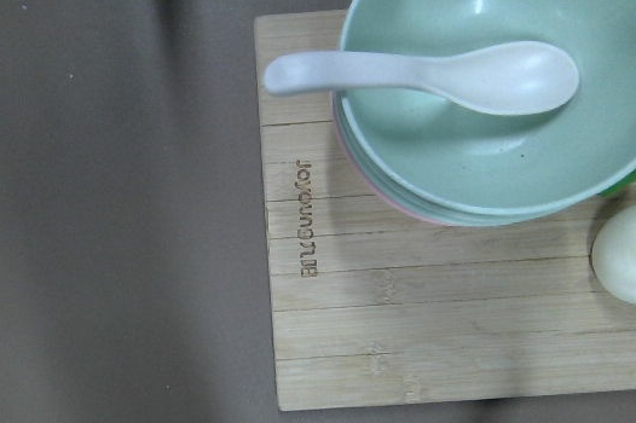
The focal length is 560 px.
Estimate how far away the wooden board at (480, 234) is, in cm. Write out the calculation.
True size ≈ 19.9 cm
Opposite edges: (268, 246), (597, 229)
Size in the image = √((597 - 268)² + (246 - 229)²) = 329 px
Distance from the camera = focal length × true size / size in the image = 560 × 19.9 / 329 = 33.9 cm
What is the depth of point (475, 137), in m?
0.278
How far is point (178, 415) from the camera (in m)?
0.367
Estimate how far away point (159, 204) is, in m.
0.354
